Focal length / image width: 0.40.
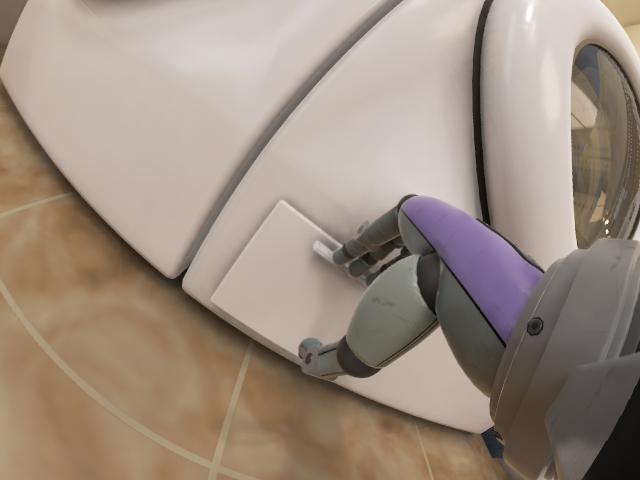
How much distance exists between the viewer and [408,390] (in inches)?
11.66

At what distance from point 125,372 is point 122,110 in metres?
0.25

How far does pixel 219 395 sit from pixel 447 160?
0.989 feet

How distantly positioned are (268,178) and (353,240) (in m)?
0.09

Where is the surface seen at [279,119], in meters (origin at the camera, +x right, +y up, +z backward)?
(-0.036, 0.106, -0.203)

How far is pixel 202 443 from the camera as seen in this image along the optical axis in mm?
142

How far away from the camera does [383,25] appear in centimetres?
15.9

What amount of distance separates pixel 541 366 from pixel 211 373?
26.0cm

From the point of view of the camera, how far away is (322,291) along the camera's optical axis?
0.23 m

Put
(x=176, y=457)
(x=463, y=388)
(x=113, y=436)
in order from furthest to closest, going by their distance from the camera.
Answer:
(x=463, y=388) > (x=176, y=457) > (x=113, y=436)

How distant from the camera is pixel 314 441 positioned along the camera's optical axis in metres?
0.21

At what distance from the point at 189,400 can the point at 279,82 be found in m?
0.28

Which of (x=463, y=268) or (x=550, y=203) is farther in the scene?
(x=550, y=203)

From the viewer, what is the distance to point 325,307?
0.764ft

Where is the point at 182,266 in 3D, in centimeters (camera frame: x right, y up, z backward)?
(-15.0, -2.9, -24.6)

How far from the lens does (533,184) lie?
16.1 cm

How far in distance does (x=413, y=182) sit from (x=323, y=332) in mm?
166

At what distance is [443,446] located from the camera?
31.8 centimetres

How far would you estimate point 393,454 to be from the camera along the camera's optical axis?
251 millimetres

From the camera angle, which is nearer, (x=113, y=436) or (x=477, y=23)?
(x=113, y=436)

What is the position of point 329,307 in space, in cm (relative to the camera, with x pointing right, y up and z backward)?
(0.9, -6.4, -23.3)

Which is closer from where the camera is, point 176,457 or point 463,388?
point 176,457

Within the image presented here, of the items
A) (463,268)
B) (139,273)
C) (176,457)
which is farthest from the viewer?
(139,273)
